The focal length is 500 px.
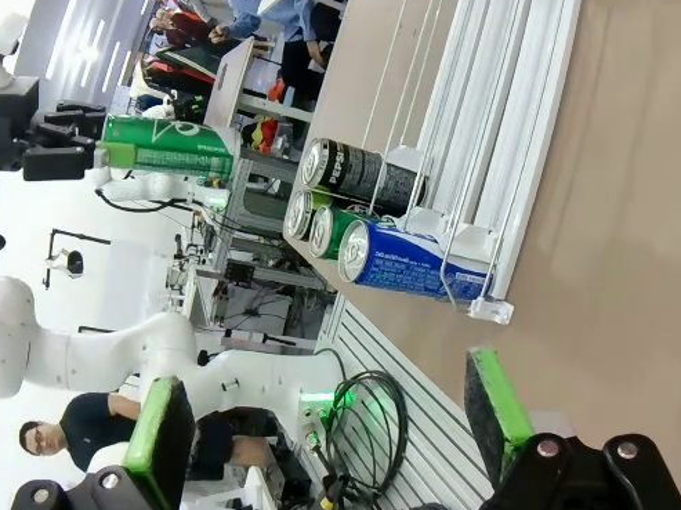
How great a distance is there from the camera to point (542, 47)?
42.5 cm

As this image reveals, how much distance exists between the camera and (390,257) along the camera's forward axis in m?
0.390

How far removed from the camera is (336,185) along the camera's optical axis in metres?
0.525

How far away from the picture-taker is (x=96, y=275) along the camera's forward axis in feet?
9.090

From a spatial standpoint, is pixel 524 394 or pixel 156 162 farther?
pixel 156 162

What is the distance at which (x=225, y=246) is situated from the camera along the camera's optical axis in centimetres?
270.1

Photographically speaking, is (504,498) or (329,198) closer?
(504,498)

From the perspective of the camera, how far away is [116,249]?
2833 millimetres

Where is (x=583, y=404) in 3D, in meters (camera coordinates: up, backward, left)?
(-0.112, -0.331, -0.179)

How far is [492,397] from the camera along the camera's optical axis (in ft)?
0.370

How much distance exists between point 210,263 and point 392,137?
229.0cm

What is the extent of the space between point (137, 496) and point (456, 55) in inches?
22.99

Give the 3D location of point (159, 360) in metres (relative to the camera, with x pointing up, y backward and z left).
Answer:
(-0.192, -0.865, 0.331)

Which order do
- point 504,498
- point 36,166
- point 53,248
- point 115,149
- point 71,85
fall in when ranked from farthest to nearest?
1. point 71,85
2. point 53,248
3. point 115,149
4. point 36,166
5. point 504,498

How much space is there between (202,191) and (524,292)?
8.189 ft

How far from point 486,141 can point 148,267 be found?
2.773 meters

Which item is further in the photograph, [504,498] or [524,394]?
[524,394]

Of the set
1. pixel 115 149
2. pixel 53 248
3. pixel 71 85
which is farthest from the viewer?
pixel 71 85

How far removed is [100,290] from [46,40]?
2.978 metres

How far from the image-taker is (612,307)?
0.325 meters

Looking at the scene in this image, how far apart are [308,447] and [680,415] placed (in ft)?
2.663

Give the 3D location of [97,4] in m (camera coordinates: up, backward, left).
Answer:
(2.786, -4.723, 2.786)

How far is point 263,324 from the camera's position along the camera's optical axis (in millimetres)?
3512
